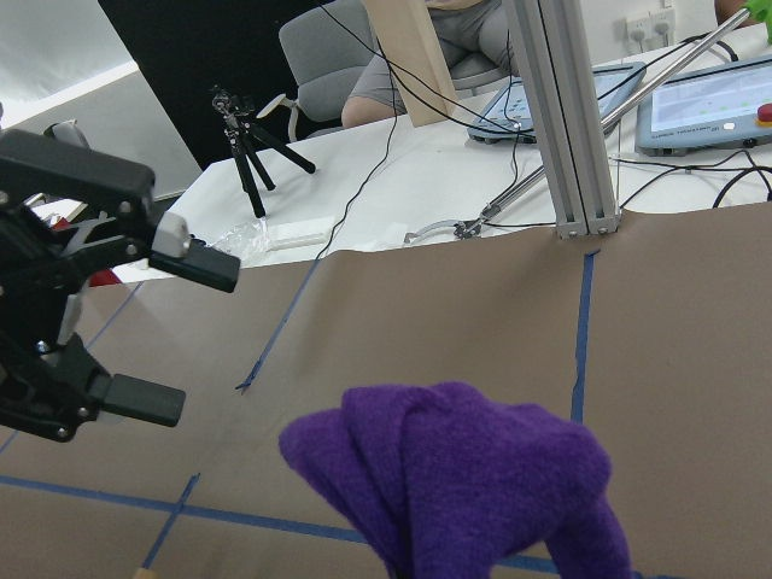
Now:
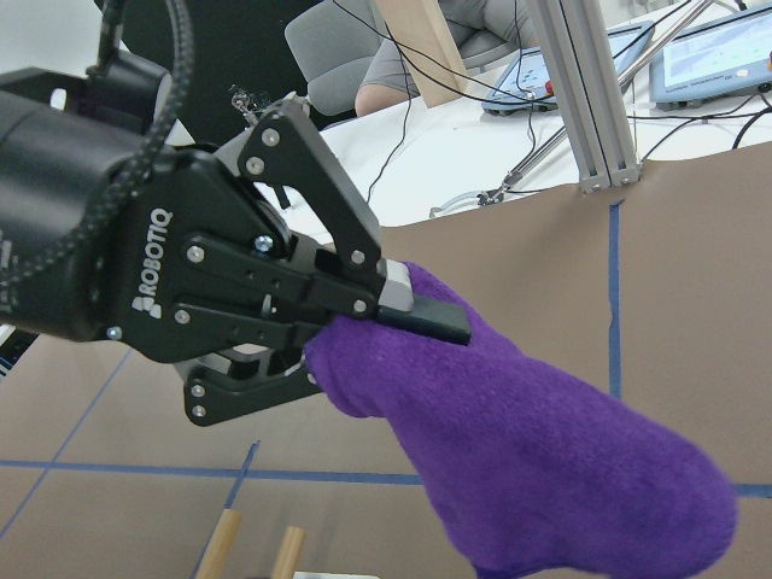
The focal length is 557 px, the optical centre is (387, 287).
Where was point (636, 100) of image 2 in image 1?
[621, 142]
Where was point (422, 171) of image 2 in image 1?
[402, 193]
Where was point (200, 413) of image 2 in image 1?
moved
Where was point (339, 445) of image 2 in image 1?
[282, 488]
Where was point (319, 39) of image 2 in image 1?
[312, 44]
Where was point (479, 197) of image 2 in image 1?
[456, 226]
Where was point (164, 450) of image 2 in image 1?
[99, 472]
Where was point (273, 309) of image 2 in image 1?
moved
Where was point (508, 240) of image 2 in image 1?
[479, 280]
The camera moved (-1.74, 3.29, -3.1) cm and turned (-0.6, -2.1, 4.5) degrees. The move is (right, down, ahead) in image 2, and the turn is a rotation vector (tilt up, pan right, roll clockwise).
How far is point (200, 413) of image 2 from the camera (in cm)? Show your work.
Same point in image 1: it moved, so can't triangulate
Depth ≈ 20.6 cm
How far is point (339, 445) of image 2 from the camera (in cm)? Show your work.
Same point in image 1: (282, 488)
Lens distortion: small
With the camera's turn undone = (282, 488) rotated by (0.6, 2.1, -4.5) degrees = (319, 487)
Shift in y = 487 − 445 = 42 px
Pixels from centre = 487 − 287 = 200 px
Depth = (focal length × move down − pixels from centre × move ahead) ÷ shift = (557 × 3.29 − 200 × (-3.1)) ÷ 42 = (1832.53 − (-620)) ÷ 42 = 2452.53 ÷ 42 = 58.4 cm
